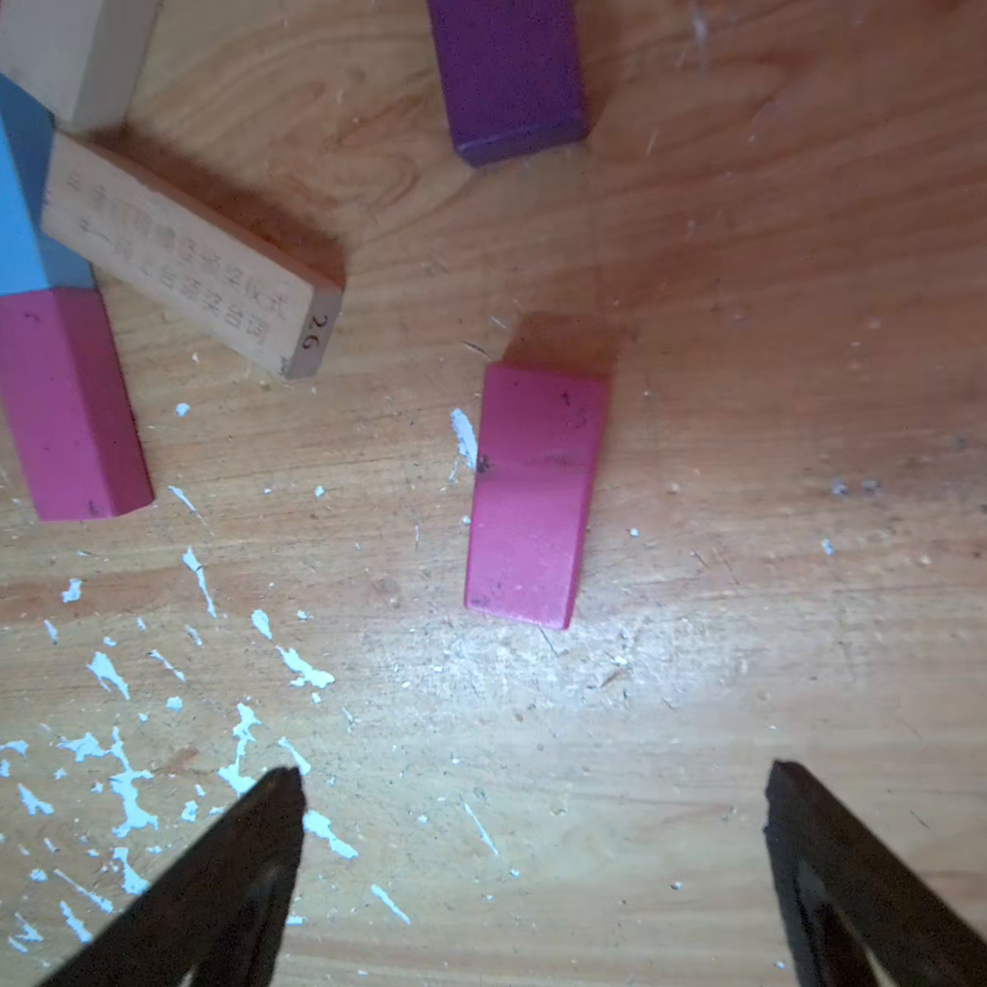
up or down in the picture so the gripper points at the magenta block at 46,331
Reply in plain English.
=> In the picture, up.
you're the gripper. is the purple block at 507,43 less than 200 mm from your fingertips? Answer yes or no.
=> yes
Does the magenta block at 46,331 appear on the left or right relative to the tool tip? Reply in plain English.
=> Left!
